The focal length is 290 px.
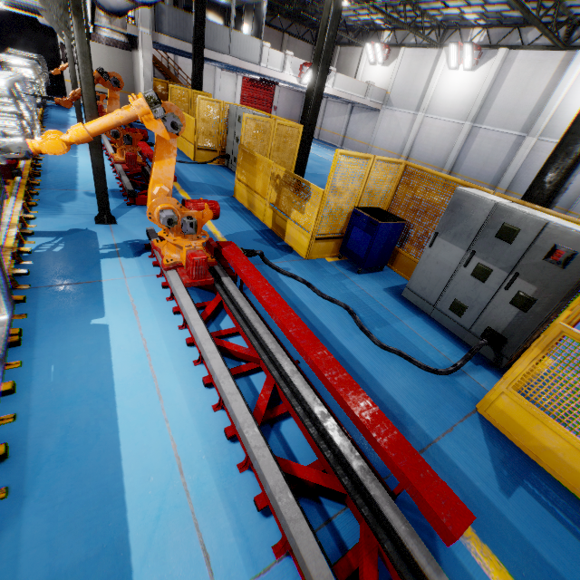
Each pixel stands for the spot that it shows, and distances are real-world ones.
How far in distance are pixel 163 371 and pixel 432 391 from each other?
3.41 metres

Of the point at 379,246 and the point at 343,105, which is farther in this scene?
the point at 343,105

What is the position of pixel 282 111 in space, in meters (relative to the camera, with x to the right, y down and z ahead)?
(-0.86, -19.89, 32.22)

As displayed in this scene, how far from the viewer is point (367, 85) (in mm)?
22969

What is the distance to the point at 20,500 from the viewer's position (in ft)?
6.88

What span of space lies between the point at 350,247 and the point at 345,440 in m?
4.55

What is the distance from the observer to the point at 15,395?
2.69 meters

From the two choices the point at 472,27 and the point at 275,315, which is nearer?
the point at 275,315

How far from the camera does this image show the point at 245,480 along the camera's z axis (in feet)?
8.24

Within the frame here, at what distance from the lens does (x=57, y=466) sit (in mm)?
2312

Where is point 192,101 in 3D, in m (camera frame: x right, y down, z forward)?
(-4.62, -8.97, 13.77)

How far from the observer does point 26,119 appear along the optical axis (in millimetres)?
6398

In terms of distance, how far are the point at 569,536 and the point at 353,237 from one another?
16.8 feet

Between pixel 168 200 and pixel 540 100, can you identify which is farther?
pixel 540 100

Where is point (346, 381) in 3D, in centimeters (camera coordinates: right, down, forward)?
(56, 91, 288)

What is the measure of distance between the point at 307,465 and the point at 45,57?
31758 mm

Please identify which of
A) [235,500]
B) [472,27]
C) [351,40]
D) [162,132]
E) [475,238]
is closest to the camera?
[235,500]

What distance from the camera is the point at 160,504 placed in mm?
2252

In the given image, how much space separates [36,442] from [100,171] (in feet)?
15.3

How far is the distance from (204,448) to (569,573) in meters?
3.30

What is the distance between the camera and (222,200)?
8383 millimetres

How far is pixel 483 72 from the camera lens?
1838 centimetres

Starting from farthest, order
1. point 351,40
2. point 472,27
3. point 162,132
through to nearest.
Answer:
point 351,40, point 472,27, point 162,132
